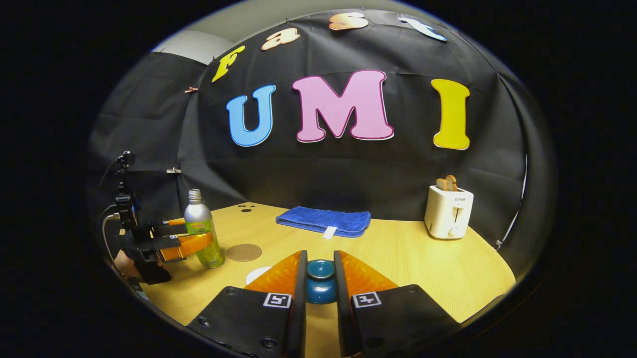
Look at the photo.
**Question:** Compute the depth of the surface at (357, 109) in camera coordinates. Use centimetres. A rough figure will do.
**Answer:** Roughly 53 cm

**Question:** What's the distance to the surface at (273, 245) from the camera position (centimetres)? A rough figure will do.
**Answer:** Roughly 44 cm

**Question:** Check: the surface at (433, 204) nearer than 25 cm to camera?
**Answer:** Nope

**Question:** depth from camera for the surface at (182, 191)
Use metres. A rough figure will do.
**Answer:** Roughly 0.89 m

